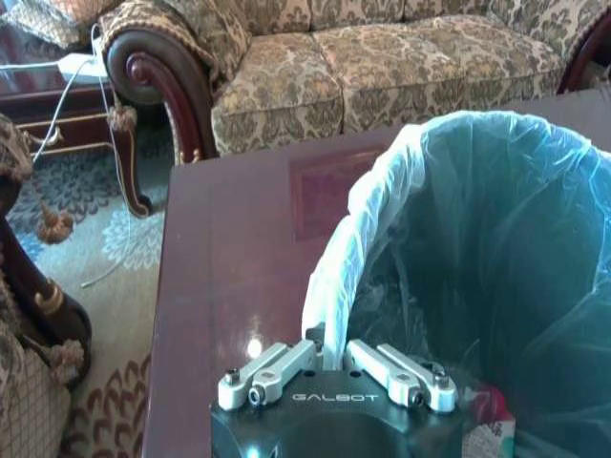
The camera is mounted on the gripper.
Which would the camera see as farther away: the bin at x=476, y=239 or the surface at x=522, y=44? Use a full sentence.

As for the bin at x=476, y=239 and the surface at x=522, y=44, the farther away is the surface at x=522, y=44.

The surface at x=242, y=156 — depth in millimeters? Use a full sentence.

The range from the camera to the surface at x=242, y=156 is 867 mm.

Please tell me the depth of the surface at x=123, y=360 as seen from the camera. Answer in millimeters. Use a full sentence.

Seen from the camera, the surface at x=123, y=360 lies at a depth of 1084 mm.

From where this photo was taken, how far away is the surface at x=37, y=283 in millimeters? Use a full sentence.

From the viewpoint of this photo, the surface at x=37, y=283 is 852 mm away.

At what distance from the camera does the surface at x=17, y=364 appear in millimeters? Use a full sentence.

The distance from the camera to the surface at x=17, y=364 comes out to 721 mm.

How far away from the viewer does the surface at x=12, y=358 sit in millimeters? Tell me briefly.

The surface at x=12, y=358 is at a depth of 703 mm.

